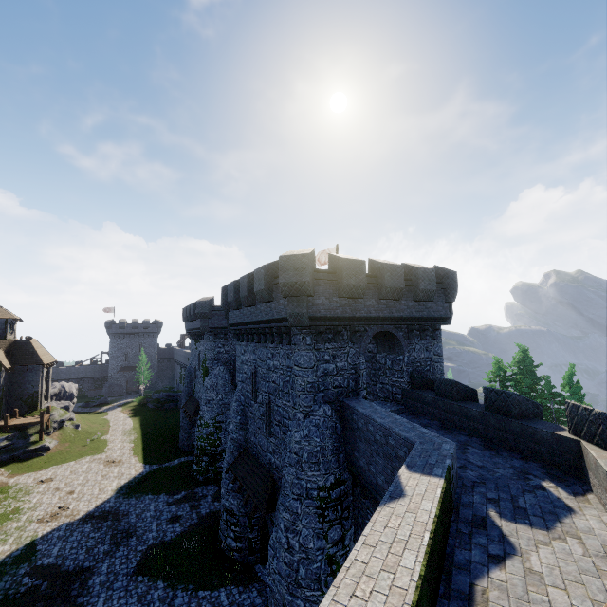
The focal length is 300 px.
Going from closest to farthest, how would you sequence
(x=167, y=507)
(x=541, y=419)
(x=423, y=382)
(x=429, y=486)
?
(x=429, y=486)
(x=541, y=419)
(x=423, y=382)
(x=167, y=507)

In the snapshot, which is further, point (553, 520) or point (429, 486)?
point (553, 520)

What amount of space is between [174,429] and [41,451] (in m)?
14.4

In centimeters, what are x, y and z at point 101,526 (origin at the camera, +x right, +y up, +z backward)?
(-1429, -1583, -2152)

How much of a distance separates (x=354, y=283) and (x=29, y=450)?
131ft

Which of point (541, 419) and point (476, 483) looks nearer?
point (476, 483)

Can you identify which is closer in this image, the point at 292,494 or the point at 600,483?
the point at 600,483

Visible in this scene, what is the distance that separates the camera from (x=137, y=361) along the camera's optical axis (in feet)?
214

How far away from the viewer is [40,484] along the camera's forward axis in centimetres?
2756

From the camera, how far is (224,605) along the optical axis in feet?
50.4

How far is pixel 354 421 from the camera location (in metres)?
13.0

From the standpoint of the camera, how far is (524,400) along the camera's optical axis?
417 inches

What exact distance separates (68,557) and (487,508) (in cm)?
2441

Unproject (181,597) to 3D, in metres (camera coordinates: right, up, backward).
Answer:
(-6.35, -15.34, -15.81)

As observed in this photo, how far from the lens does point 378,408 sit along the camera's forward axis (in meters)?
12.5

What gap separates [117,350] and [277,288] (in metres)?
70.3

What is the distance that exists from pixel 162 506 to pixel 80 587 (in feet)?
25.4

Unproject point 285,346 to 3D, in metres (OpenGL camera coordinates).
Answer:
(-0.86, -2.11, -14.86)

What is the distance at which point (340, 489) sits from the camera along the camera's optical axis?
511 inches

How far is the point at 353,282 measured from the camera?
14.1 metres

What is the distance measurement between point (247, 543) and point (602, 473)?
61.6 feet

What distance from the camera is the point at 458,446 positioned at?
1096 cm

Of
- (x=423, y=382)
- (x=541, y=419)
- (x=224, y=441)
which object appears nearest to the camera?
(x=541, y=419)
